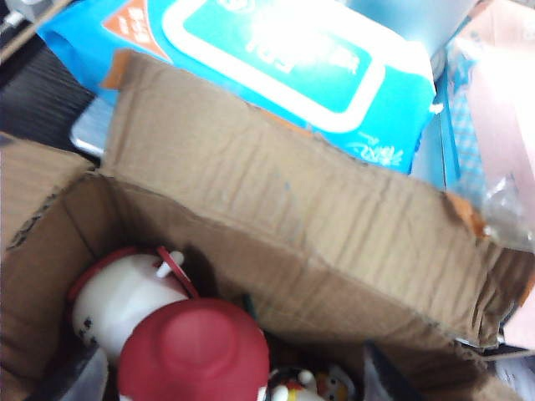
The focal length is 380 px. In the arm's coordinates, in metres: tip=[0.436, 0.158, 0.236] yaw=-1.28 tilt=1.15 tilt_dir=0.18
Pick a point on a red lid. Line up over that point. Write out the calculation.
Red lid: pixel (199, 350)
Spot straight below the gripper: (209, 387)
Offset right in the picture ≈ -0.006 m
Offset up in the picture ≈ 0.013 m
Picture right, in the arm's axes = (cos(yaw), sin(yaw)) = (cos(-1.28), sin(-1.28)) = (0.287, -0.958)
Picture up, in the arm's axes = (-sin(yaw), cos(yaw)) = (0.958, 0.287)
Move = offset right × picture right + offset up × picture up = -0.006 × (0.287, -0.958) + 0.013 × (0.958, 0.287) = (0.011, 0.009) m
Goal = tip + move = (0.436, 0.158) + (0.011, 0.009) = (0.447, 0.167) m
Length of the move = √(0.011² + 0.009²) = 0.014 m
Lined up before moving (within 0.02 m)? 0.014 < 0.02, so yes
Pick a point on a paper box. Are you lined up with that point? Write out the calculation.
Paper box: pixel (348, 252)
Spot straight below the gripper: (209, 387)
Offset right in the picture ≈ 0.054 m
Offset up in the picture ≈ 0.054 m
Picture right, in the arm's axes = (cos(yaw), sin(yaw)) = (cos(-1.28), sin(-1.28)) = (0.287, -0.958)
Picture up, in the arm's axes = (-sin(yaw), cos(yaw)) = (0.958, 0.287)
Move = offset right × picture right + offset up × picture up = 0.054 × (0.287, -0.958) + 0.054 × (0.958, 0.287) = (0.067, -0.036) m
Goal = tip + move = (0.436, 0.158) + (0.067, -0.036) = (0.503, 0.122) m
Length of the move = √(0.067² + (-0.036)²) = 0.076 m
Lined up (within 0.02 m)? 0.076 ≥ 0.02, so no
